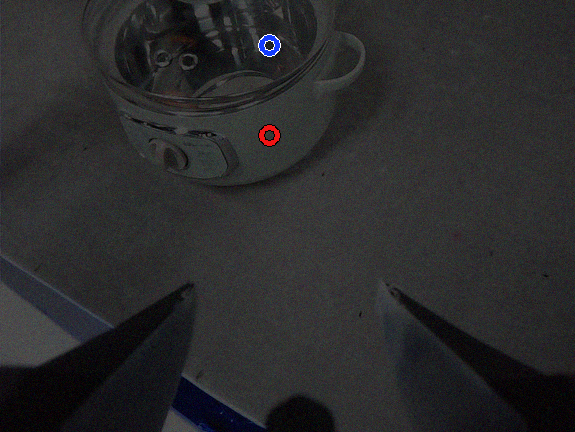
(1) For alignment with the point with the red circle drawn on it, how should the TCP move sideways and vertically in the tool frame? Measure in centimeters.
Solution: Left: 2.3 centimetres / up: 0.3 centimetres
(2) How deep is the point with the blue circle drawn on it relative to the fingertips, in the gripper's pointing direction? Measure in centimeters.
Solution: 40.6 centimetres
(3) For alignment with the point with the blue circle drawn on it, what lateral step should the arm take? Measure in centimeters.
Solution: Left: 2.8 centimetres
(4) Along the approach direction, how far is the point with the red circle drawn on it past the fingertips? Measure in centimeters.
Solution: 27.1 centimetres
